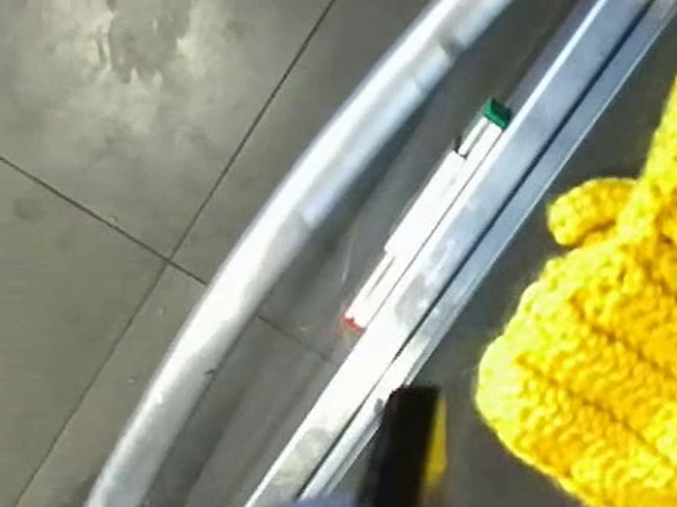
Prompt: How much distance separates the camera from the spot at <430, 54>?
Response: ~464 millimetres.

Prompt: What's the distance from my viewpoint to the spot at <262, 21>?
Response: ~1246 millimetres.

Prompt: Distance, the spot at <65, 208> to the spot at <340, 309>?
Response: ~890 millimetres.

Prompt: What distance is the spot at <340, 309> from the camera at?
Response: ~512 millimetres.

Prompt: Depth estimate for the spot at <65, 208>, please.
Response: ~1350 millimetres.

